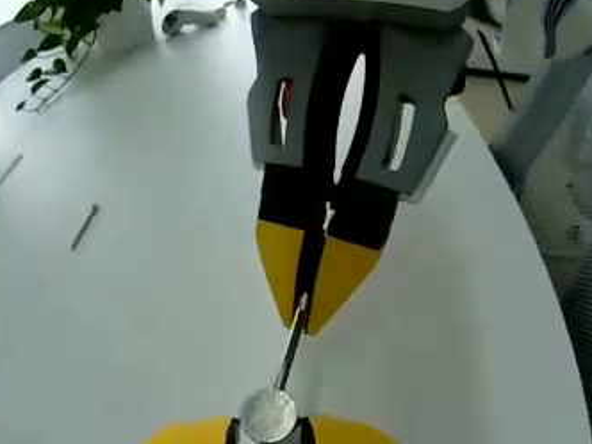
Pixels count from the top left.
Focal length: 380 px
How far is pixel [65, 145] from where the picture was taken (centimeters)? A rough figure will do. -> 42 cm
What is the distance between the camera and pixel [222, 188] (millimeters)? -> 306 mm
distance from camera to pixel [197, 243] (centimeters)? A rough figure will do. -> 26 cm
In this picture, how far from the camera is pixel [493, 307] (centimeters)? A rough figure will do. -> 20 cm
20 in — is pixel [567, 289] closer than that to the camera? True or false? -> true
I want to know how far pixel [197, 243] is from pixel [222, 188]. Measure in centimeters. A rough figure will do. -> 6 cm
